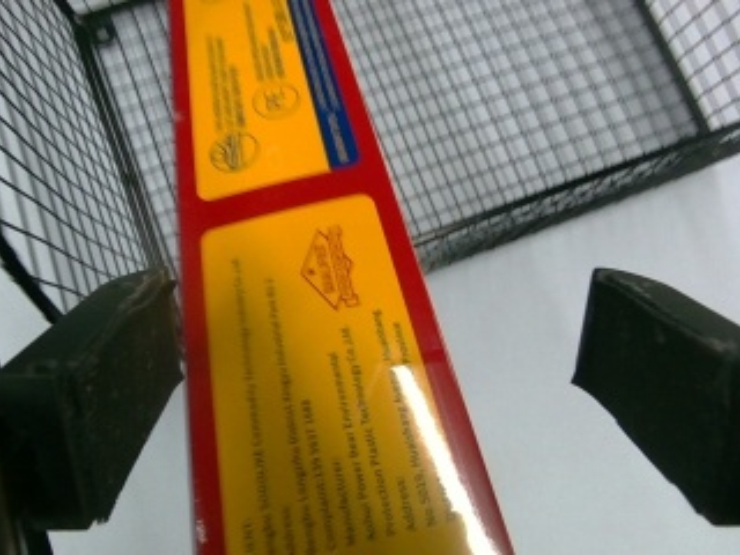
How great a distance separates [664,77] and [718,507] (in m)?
0.308

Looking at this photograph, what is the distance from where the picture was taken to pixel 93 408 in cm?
6.4

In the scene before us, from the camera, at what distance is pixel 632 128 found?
0.296 metres

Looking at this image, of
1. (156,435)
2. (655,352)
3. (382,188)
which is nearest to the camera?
(655,352)

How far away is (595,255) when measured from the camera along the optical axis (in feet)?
0.929

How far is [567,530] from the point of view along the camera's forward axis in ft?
0.847

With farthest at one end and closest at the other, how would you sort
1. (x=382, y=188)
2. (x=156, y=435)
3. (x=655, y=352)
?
(x=156, y=435) → (x=382, y=188) → (x=655, y=352)

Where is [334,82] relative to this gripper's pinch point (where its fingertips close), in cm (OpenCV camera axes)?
(-1.4, -5.7, 1.6)

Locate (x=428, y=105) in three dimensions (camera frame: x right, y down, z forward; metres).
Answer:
(0.034, -0.100, 0.292)

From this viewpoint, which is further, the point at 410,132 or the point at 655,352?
the point at 410,132

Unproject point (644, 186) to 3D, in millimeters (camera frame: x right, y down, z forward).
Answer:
(156, -52, 291)

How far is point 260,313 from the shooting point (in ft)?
0.362

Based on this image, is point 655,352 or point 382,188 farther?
point 382,188

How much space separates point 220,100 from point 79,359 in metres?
0.086

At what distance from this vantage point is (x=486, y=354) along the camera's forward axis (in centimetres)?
27.0

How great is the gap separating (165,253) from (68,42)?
137 millimetres

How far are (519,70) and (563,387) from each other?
0.600 feet

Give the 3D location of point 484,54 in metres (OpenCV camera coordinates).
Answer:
(0.067, -0.132, 0.299)

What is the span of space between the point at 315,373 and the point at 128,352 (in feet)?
0.138

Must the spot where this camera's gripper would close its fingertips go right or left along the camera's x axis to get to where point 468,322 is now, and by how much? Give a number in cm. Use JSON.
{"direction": "right", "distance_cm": 4.8}

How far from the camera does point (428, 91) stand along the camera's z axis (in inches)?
11.55

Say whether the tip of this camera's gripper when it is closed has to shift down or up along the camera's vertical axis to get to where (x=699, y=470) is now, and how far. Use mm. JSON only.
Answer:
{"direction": "down", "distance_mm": 20}

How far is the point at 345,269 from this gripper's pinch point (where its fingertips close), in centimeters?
1.3

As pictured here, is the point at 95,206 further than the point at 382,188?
Yes

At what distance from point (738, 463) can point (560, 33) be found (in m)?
0.301

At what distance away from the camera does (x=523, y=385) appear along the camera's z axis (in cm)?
26.9

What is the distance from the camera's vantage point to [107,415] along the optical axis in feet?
0.221
